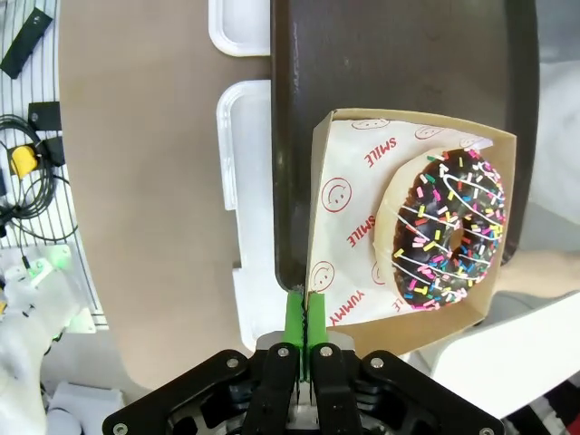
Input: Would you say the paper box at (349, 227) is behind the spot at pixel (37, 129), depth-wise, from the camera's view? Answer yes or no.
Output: no
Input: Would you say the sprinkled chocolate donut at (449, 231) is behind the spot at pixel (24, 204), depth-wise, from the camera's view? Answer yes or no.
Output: no
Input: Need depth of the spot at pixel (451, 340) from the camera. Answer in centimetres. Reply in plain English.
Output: The spot at pixel (451, 340) is at a depth of 73.9 cm.
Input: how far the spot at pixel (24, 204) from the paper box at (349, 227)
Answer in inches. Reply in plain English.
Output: The estimated distance from the paper box at (349, 227) to the spot at pixel (24, 204) is 28.7 in.
